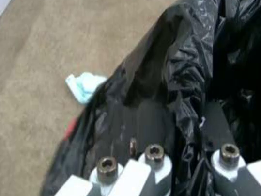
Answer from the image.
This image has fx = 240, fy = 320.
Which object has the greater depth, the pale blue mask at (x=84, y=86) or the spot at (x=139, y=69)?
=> The pale blue mask at (x=84, y=86), it's more distant.
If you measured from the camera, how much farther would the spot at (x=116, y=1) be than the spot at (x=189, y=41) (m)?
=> It's 0.879 m farther away.
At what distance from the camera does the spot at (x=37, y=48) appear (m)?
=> Depth: 0.797 m.
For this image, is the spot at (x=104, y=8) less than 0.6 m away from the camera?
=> no
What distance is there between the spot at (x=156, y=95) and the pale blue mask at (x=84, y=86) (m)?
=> Estimated: 0.575 m.
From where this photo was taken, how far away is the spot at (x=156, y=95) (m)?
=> 0.135 m from the camera.
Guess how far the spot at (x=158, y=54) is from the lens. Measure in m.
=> It's roughly 0.145 m from the lens.
